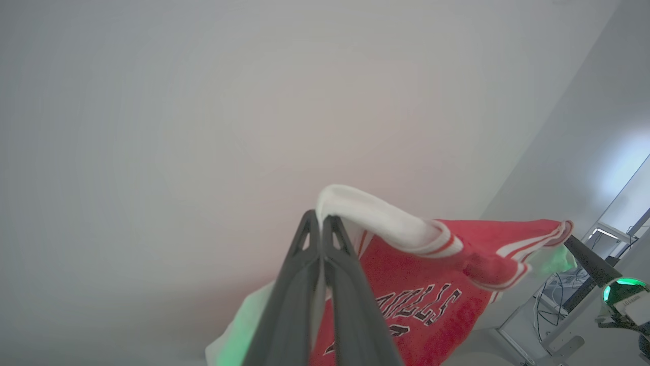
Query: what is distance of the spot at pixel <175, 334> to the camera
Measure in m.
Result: 0.355
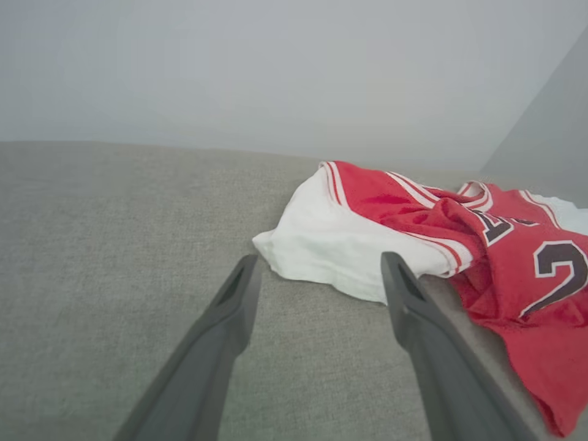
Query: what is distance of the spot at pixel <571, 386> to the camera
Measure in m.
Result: 0.190
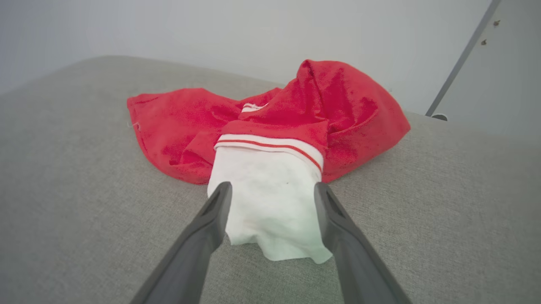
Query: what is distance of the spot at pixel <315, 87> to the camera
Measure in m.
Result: 0.201
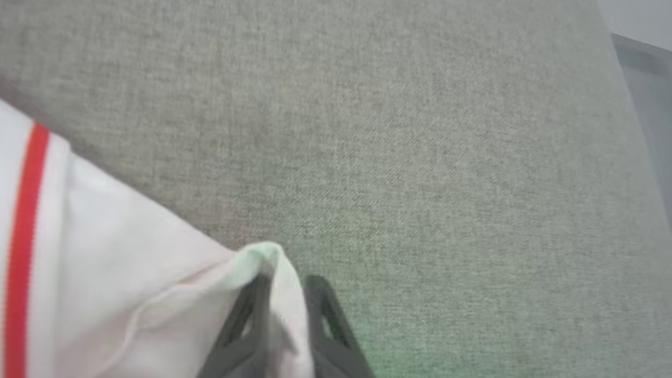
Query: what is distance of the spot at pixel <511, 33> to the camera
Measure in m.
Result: 0.197
